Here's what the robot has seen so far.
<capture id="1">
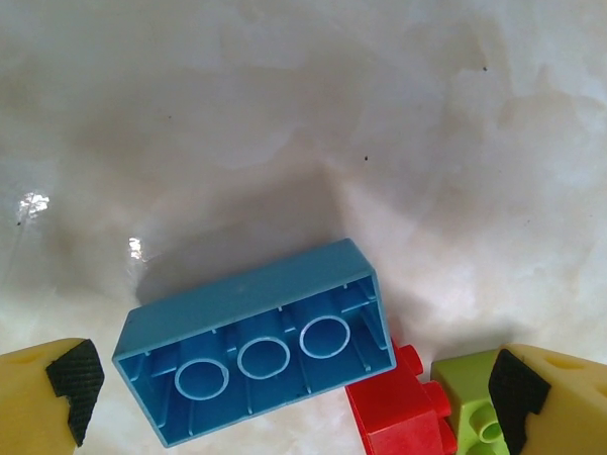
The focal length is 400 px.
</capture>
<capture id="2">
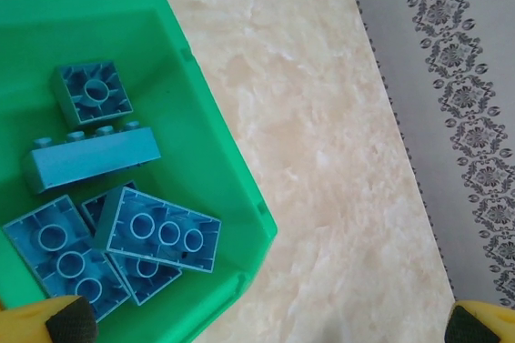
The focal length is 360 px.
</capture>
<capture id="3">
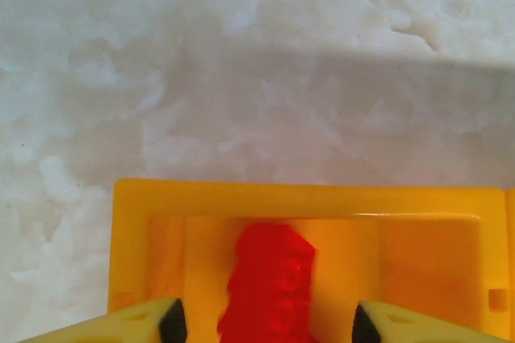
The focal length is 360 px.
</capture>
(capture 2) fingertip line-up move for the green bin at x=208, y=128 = 0.031 meters left; 0.017 meters up
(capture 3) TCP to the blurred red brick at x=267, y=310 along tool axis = 0.026 meters
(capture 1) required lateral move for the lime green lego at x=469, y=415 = right
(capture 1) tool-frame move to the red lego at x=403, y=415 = 0.029 meters right; 0.021 meters down; 0.002 meters forward
